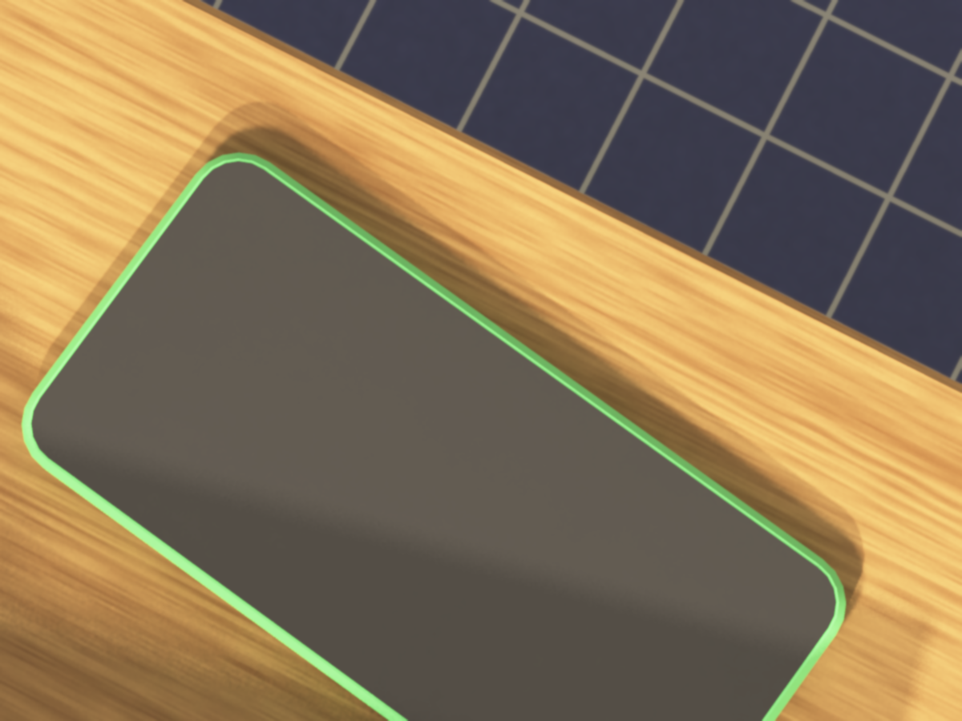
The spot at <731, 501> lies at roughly 792 mm from the camera.
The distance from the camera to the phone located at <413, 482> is 792 mm.
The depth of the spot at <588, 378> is 803 mm.
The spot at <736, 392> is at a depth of 802 mm.
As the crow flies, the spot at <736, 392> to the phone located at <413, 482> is 68 mm.
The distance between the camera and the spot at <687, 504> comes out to 791 mm.
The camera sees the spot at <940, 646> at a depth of 796 mm.
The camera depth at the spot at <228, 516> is 792 mm.
